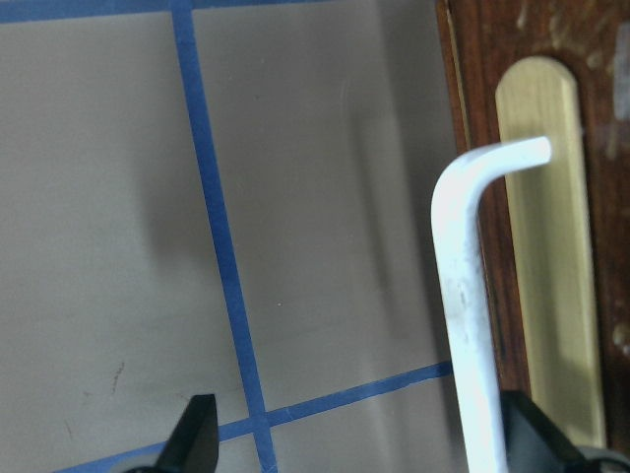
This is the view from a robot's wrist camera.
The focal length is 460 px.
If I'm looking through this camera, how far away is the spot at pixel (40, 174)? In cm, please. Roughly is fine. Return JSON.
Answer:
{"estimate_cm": 23}
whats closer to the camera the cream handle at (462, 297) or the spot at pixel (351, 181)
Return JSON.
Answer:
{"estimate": "cream handle at (462, 297)"}
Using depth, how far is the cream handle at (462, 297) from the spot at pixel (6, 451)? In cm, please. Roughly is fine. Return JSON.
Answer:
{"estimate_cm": 25}
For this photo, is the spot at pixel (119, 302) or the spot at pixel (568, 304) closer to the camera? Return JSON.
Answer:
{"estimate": "spot at pixel (568, 304)"}
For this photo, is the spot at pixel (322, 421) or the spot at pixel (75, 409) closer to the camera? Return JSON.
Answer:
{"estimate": "spot at pixel (75, 409)"}
